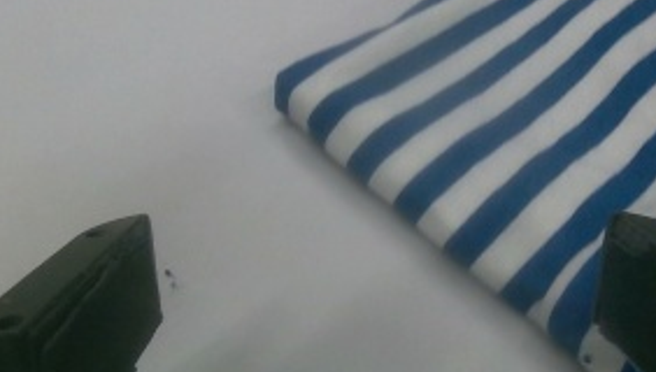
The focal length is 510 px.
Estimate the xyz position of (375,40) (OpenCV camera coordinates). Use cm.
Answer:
(1.7, -5.1, 18.0)

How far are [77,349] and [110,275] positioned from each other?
0.041 feet

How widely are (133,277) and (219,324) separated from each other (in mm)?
48

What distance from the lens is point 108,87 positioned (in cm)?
17.5

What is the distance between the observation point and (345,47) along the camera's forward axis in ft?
0.583

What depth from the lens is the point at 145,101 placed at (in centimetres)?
17.2

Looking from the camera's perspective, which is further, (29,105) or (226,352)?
(29,105)

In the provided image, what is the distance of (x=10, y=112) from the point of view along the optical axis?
166 millimetres

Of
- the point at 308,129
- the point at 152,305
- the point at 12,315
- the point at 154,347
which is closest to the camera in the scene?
the point at 12,315

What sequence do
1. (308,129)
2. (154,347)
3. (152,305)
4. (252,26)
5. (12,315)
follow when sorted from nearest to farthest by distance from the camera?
1. (12,315)
2. (152,305)
3. (154,347)
4. (308,129)
5. (252,26)

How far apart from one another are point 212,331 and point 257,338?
0.011 m

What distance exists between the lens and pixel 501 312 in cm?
13.2

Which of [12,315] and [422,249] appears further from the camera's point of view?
[422,249]

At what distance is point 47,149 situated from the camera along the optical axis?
0.157m

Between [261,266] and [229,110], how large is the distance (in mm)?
61

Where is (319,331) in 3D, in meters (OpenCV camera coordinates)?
(-0.002, 0.037, 0.127)

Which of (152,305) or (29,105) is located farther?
(29,105)

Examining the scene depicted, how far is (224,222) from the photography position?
5.71 inches

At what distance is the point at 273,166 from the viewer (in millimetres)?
158

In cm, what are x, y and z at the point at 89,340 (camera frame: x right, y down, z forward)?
(-3.3, 2.2, 7.0)

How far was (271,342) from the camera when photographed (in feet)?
0.409

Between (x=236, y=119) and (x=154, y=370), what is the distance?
8.4 cm

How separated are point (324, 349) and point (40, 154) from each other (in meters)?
0.106
